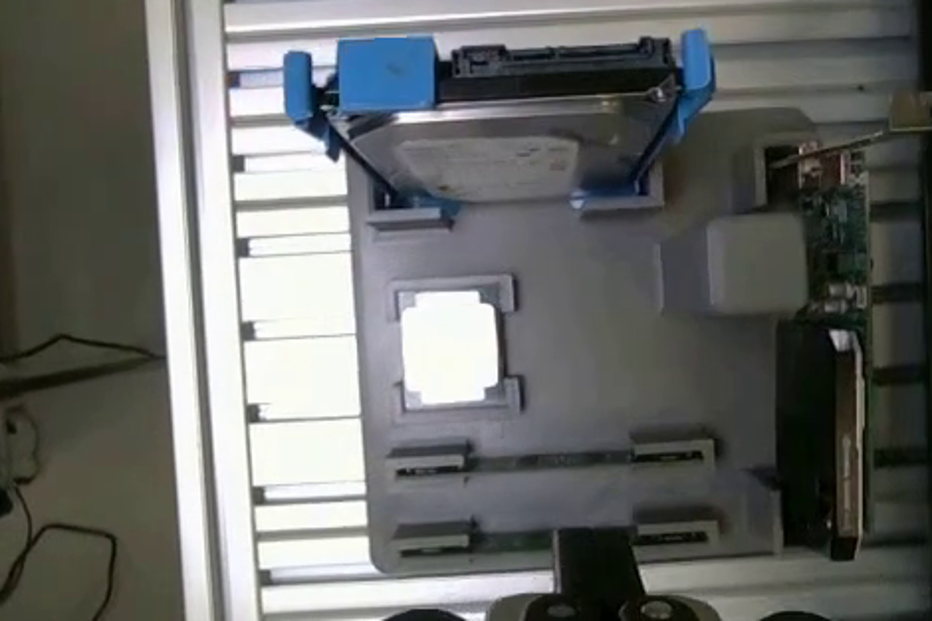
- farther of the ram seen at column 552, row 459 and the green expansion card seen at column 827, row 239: the ram
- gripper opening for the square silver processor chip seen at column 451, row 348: 1.7 inches
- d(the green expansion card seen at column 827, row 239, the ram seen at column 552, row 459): 6.1 inches
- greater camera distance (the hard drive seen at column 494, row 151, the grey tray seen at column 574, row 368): the grey tray
